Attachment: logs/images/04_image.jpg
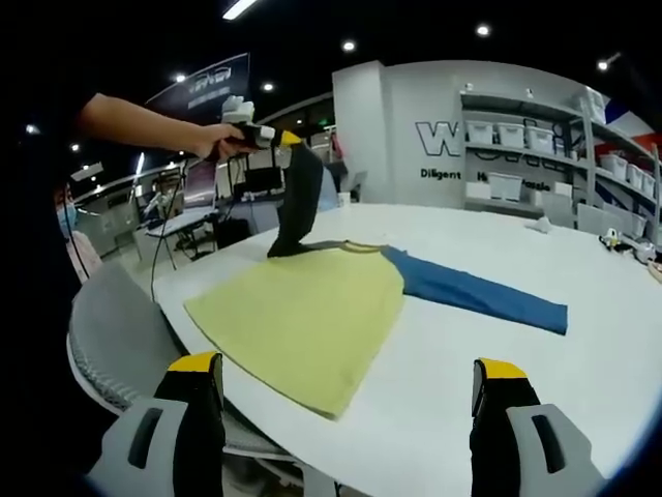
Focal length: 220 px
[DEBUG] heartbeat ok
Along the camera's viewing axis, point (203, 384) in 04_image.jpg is 6.4cm out.
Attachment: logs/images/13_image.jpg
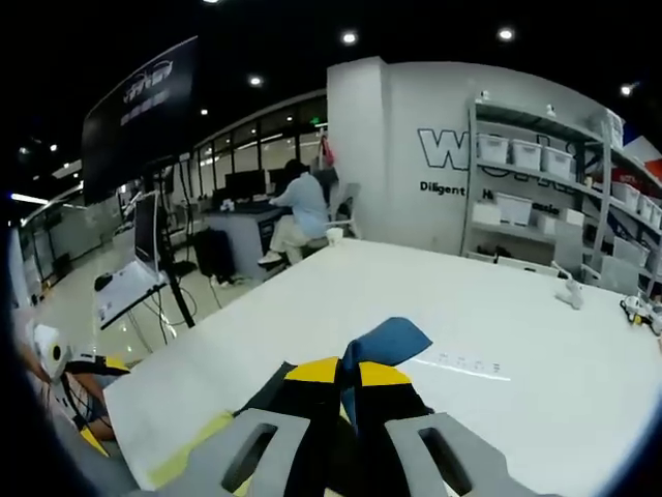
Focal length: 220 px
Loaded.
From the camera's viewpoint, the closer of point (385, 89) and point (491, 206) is point (491, 206).
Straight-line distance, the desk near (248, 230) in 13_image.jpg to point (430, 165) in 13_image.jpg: 210.2cm.
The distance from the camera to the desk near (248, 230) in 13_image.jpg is 207.2cm.
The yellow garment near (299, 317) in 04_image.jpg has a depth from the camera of 31.6cm.
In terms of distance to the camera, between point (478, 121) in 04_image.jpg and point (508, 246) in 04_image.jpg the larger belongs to point (478, 121) in 04_image.jpg.
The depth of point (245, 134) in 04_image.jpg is 35.9cm.
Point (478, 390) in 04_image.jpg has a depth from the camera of 6.9cm.
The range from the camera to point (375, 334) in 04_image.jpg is 27.0cm.
